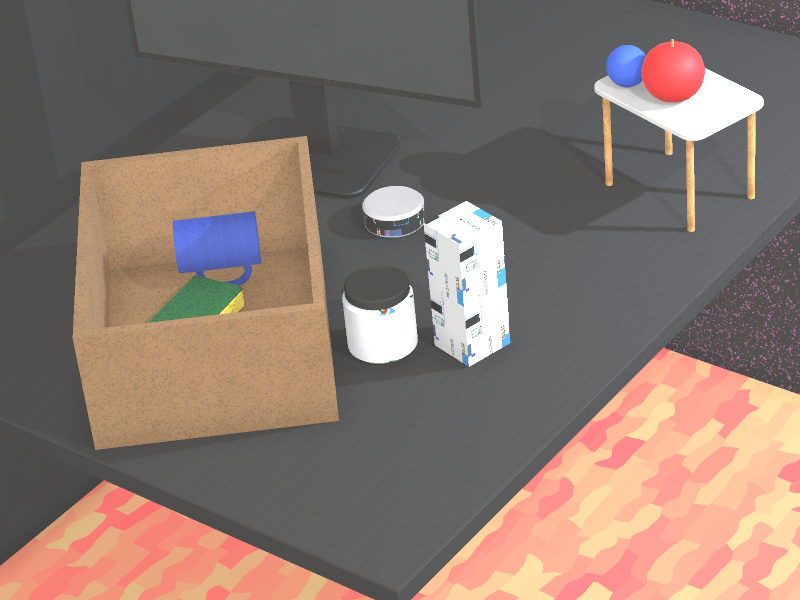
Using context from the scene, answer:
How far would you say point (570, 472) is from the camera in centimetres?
381.5

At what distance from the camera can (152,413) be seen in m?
2.84

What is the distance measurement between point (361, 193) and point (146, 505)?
82.0cm

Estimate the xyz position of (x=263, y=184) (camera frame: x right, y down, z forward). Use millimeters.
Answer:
(-182, -154, 3123)

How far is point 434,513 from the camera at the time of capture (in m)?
2.71

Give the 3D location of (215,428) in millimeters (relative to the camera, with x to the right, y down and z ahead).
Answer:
(-226, 157, 2862)

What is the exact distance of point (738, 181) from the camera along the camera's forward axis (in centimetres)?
323.6

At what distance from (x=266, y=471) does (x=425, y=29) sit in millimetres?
701

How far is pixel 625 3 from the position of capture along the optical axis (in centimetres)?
368.2

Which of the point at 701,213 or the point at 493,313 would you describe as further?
the point at 701,213

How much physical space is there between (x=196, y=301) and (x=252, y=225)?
123mm

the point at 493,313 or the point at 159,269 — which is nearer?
the point at 493,313

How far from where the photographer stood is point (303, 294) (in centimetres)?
309.5

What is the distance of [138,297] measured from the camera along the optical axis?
10.240 ft

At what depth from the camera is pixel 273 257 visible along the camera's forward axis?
317.3 cm

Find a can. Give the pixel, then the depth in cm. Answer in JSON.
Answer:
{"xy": [394, 211], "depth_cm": 318.2}

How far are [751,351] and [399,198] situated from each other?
3.196 feet

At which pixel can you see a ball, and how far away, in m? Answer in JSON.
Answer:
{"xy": [625, 65], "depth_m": 3.122}

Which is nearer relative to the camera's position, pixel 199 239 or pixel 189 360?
pixel 189 360
